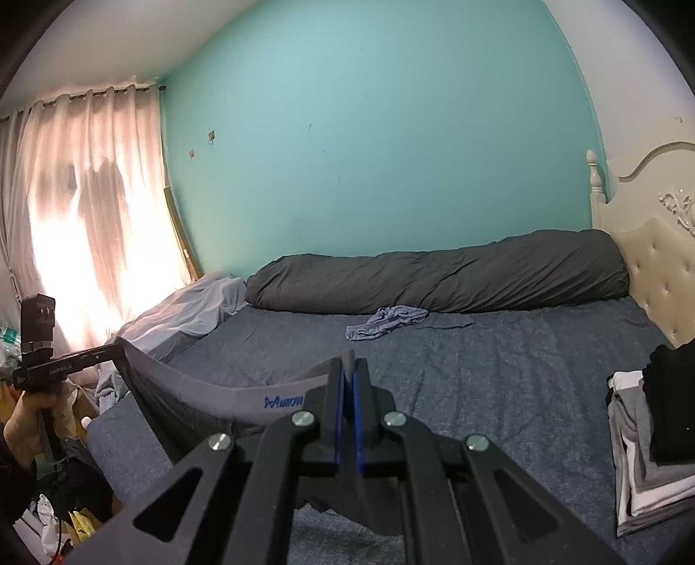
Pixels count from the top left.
**For this image, determine the depth of the spot at pixel 179,124.**
1.56 meters

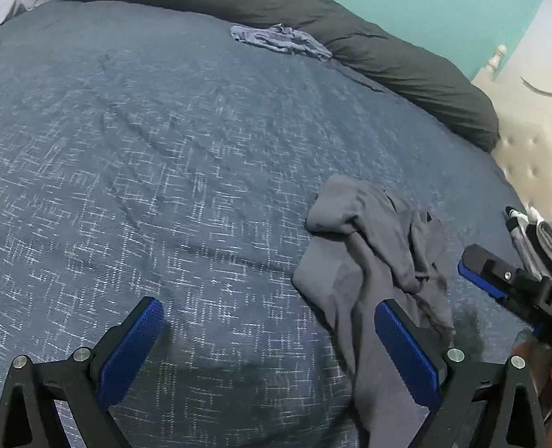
**For this image, determine the depth of the spot at pixel 276,149.**
0.27 meters

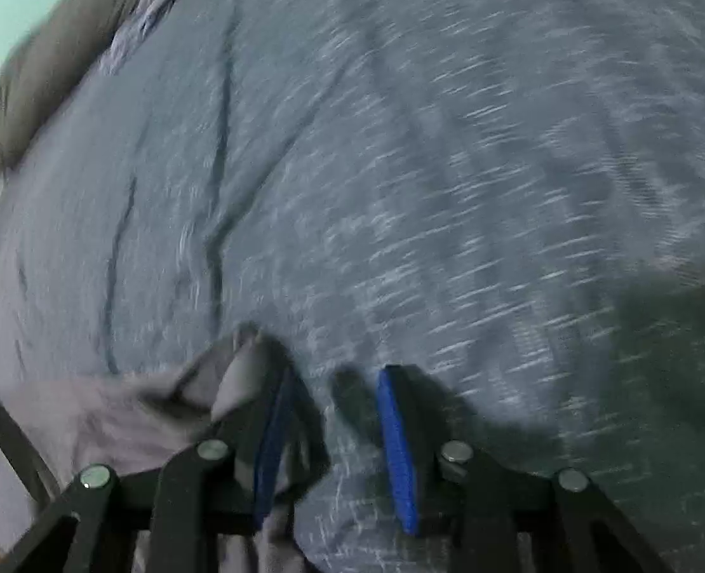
**For this image, determine the depth of the spot at pixel 303,269.**
0.16 meters

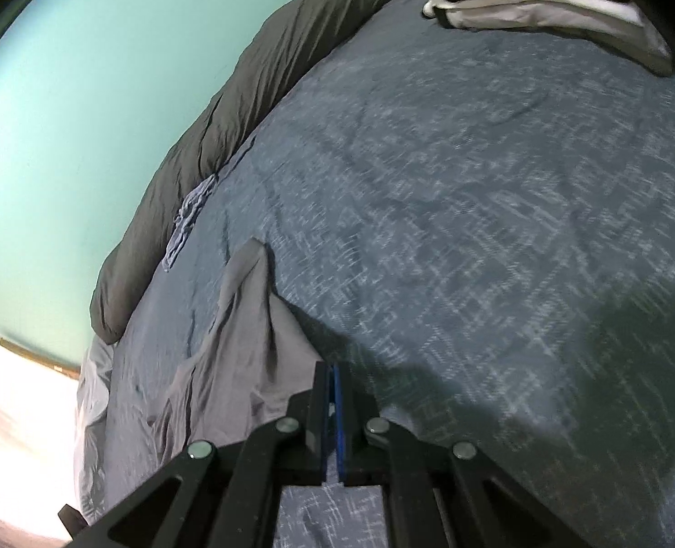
**For this image, determine the depth of the spot at pixel 510,387.**
0.10 meters

